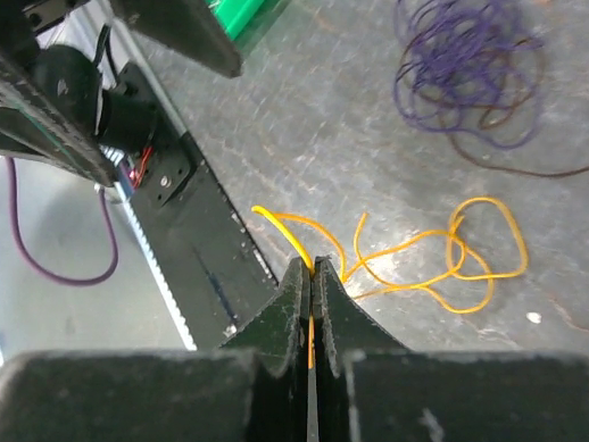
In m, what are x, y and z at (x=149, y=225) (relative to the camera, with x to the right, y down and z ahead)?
(-0.162, 0.005, 0.506)

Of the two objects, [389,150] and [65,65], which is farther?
[65,65]

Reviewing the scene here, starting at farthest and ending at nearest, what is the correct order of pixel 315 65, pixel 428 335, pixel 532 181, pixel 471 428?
pixel 315 65 → pixel 428 335 → pixel 532 181 → pixel 471 428

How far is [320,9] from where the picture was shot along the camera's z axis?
1.330ft

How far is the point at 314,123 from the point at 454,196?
144 millimetres

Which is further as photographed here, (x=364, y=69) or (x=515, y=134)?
(x=364, y=69)

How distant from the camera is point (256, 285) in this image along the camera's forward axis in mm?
414

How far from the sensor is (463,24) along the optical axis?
32.5 centimetres

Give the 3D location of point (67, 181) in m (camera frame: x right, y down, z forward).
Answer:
(-0.309, -0.055, 0.619)

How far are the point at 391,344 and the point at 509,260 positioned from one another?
245 mm

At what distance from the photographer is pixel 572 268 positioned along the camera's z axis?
269 mm

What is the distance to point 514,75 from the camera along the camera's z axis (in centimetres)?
30.0

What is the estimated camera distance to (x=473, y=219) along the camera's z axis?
1.007 feet

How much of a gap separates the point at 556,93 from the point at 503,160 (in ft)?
0.179

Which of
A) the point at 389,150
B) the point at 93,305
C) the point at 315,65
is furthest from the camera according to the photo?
the point at 93,305

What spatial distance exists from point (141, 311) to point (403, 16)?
0.398 meters

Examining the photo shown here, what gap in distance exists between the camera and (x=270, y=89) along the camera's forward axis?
0.430 meters

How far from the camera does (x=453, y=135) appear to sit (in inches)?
12.66

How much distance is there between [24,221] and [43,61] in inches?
14.00

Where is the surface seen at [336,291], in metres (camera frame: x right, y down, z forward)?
(0.010, 0.018, 0.112)

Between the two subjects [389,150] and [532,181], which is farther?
[389,150]

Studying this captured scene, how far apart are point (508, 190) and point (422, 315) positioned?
0.353 feet

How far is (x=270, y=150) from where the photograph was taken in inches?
16.61
